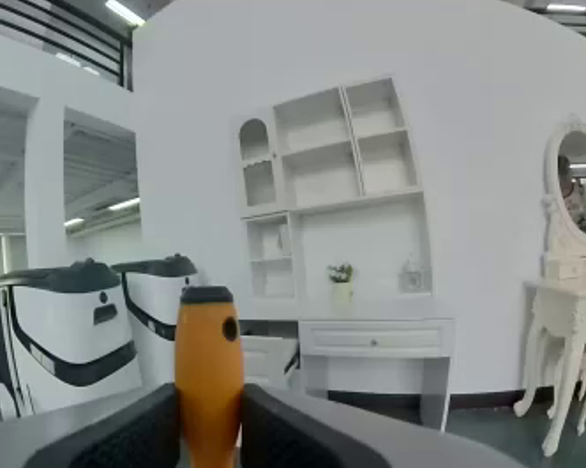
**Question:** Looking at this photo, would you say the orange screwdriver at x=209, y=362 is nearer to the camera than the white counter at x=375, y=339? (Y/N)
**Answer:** Y

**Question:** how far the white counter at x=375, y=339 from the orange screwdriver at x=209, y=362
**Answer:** 1.05m

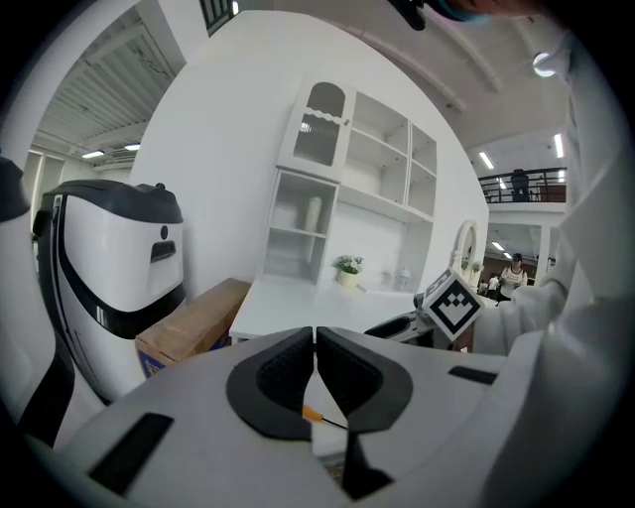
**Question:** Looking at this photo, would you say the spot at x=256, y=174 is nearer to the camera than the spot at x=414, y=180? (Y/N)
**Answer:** Y

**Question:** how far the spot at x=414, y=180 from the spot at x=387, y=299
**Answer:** 0.87m

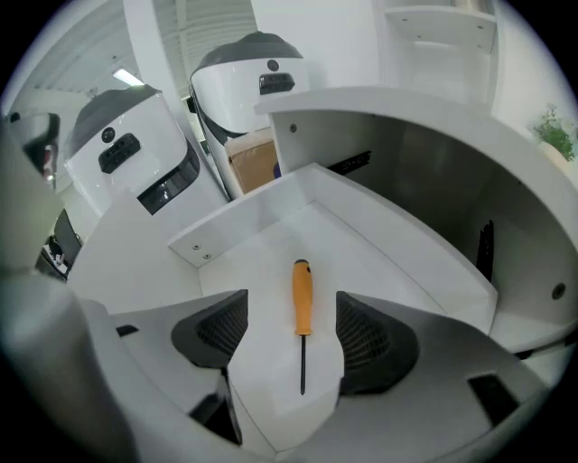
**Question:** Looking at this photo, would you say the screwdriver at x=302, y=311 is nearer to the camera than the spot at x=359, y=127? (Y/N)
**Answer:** Y

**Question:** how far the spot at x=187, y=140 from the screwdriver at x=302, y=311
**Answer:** 0.75m

